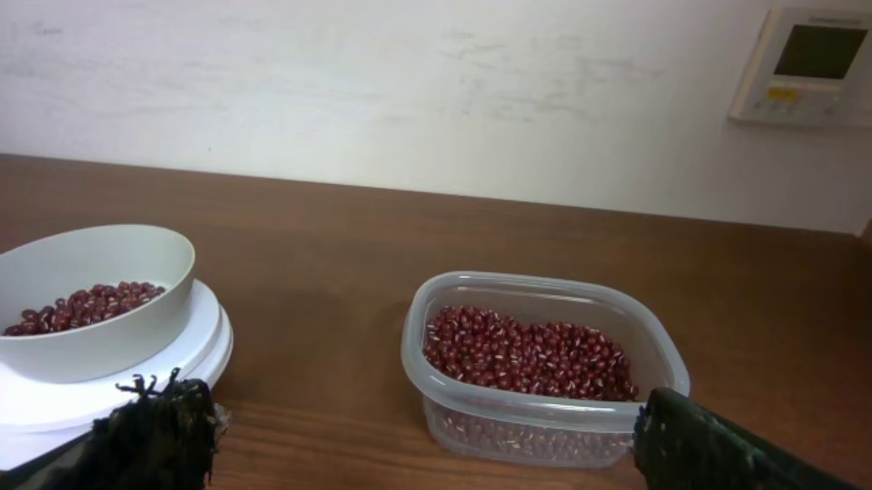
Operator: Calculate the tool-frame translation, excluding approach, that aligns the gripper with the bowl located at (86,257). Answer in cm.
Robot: left 24.2 centimeters, down 6.5 centimeters
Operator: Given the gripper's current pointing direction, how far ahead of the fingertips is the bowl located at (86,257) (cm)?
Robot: 20.0 centimeters
